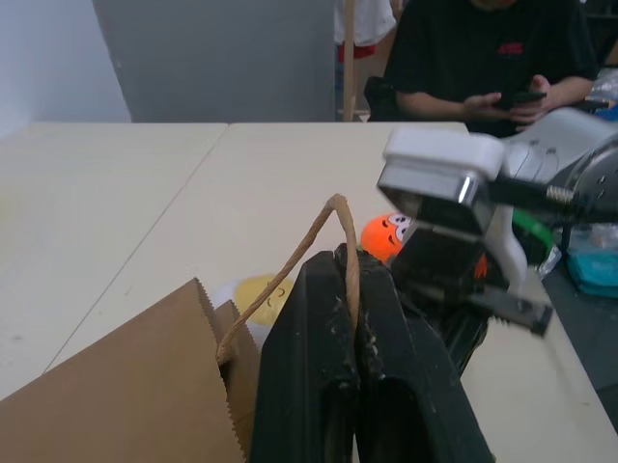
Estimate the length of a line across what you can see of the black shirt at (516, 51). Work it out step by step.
Real size ≈ 50.0 cm
Endpoints: (392, 51), (592, 51)
Size in the image = 592 - 392 = 200 px
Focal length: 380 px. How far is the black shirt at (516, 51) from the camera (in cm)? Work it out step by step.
Depth = focal length * real size / size in the image = 380 * 50.0 / 200 = 95.0 cm
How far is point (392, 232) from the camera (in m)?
0.319
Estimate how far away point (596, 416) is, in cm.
23.9
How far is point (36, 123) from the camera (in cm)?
72.0
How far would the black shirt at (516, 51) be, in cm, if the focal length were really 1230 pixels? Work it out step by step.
Depth = focal length * real size / size in the image = 1230 * 50.0 / 200 = 307.5 cm
